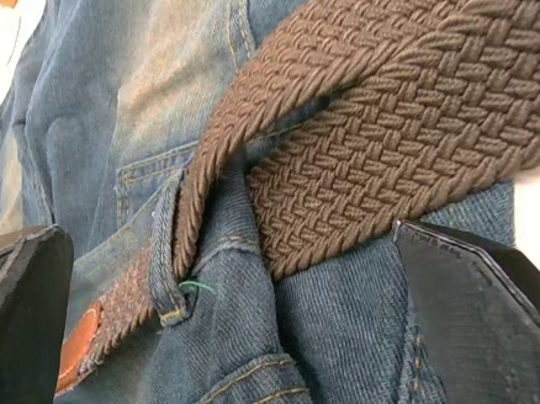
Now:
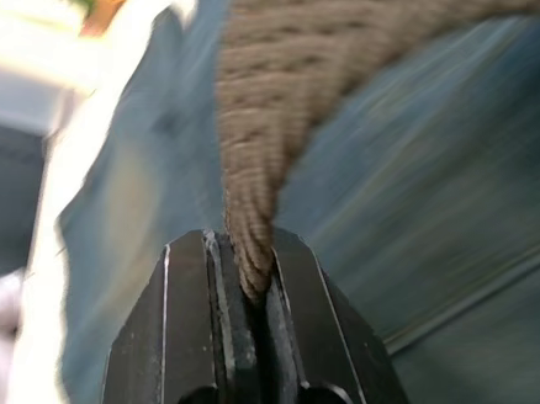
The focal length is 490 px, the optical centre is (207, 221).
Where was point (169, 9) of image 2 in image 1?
out of view
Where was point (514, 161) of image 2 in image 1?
hidden
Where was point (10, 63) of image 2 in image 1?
out of view
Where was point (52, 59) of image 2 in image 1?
out of view
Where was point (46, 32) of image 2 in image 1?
out of view
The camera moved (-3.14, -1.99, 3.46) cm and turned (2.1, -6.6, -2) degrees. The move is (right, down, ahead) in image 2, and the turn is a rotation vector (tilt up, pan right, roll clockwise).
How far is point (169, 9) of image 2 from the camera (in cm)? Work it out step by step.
Same point in image 1: out of view, so can't triangulate
Depth by eye ≈ 39.4 cm
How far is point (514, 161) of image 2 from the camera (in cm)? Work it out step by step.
Same point in image 1: hidden, so can't triangulate
Depth by eye ≈ 11.2 cm
